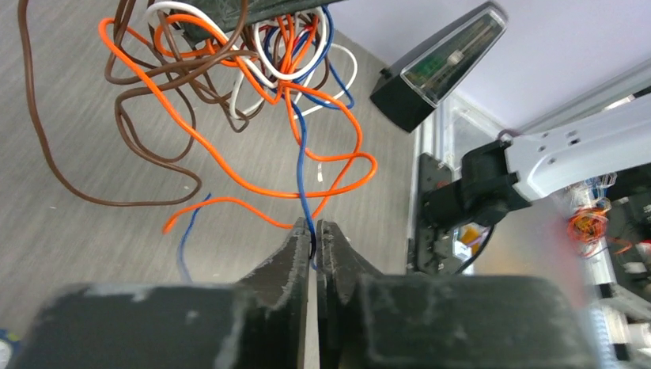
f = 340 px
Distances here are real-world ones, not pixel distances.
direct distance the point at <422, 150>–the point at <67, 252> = 49.1 cm
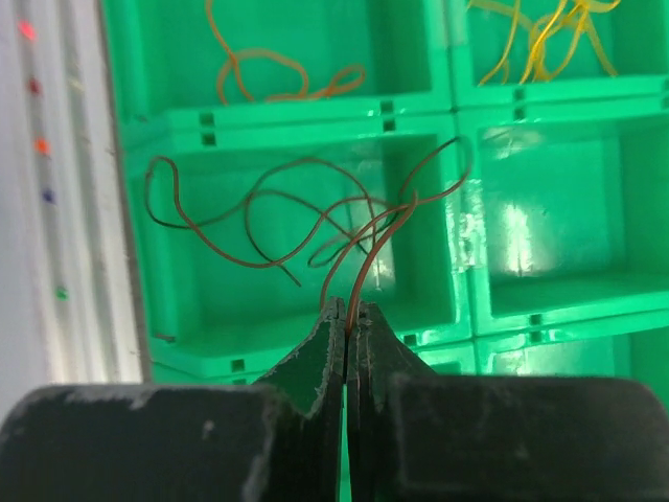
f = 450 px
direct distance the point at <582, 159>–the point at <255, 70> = 23.7 cm
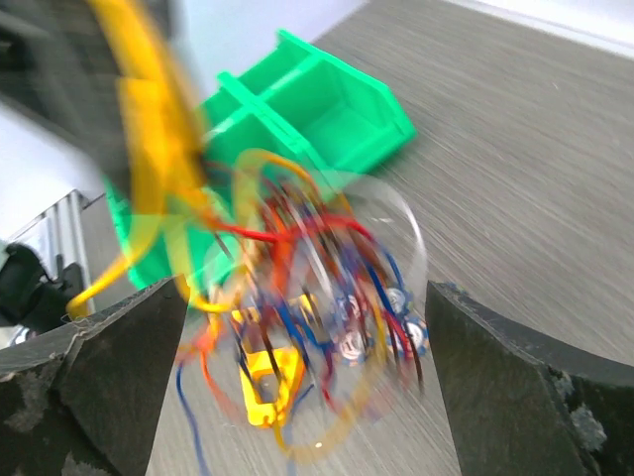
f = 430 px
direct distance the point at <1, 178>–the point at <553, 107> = 86.1 cm
